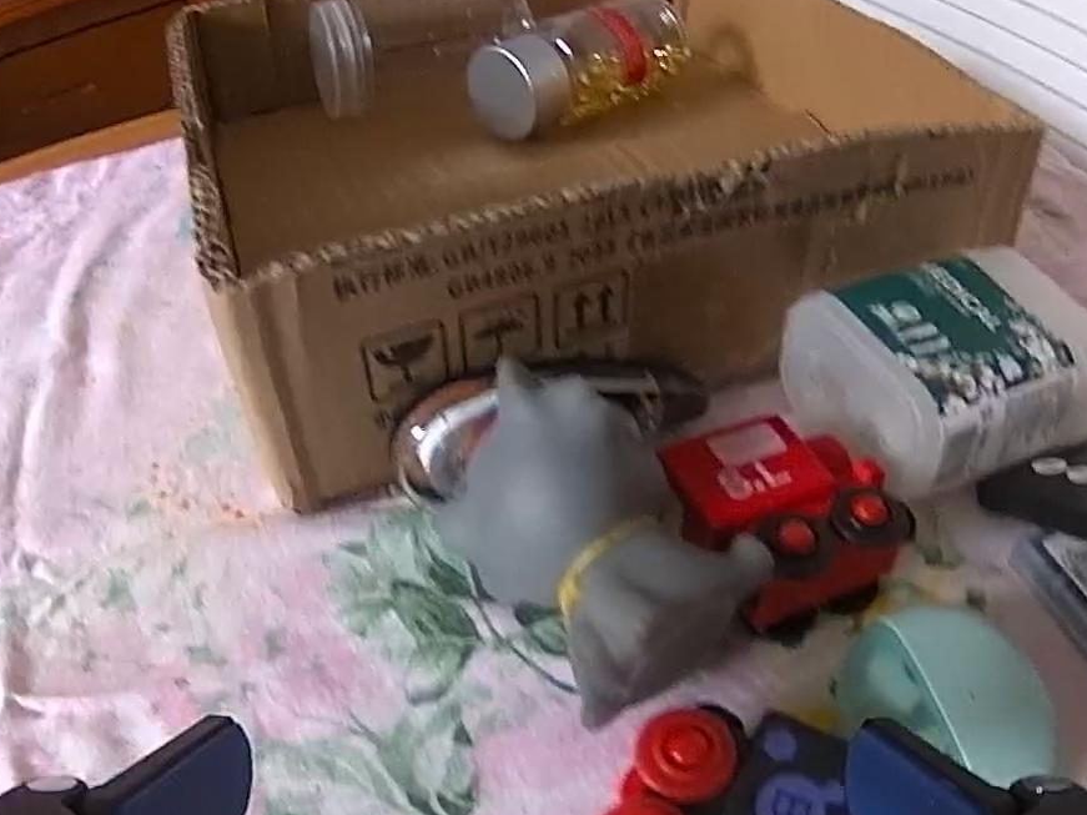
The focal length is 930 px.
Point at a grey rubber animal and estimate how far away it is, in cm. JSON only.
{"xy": [563, 504], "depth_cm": 19.2}
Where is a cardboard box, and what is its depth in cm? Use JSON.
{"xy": [376, 256], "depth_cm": 19.2}
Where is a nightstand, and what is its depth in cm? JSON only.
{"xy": [58, 48], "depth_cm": 88.0}
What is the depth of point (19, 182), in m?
0.373
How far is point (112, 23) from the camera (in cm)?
90.1
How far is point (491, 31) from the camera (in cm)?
35.8
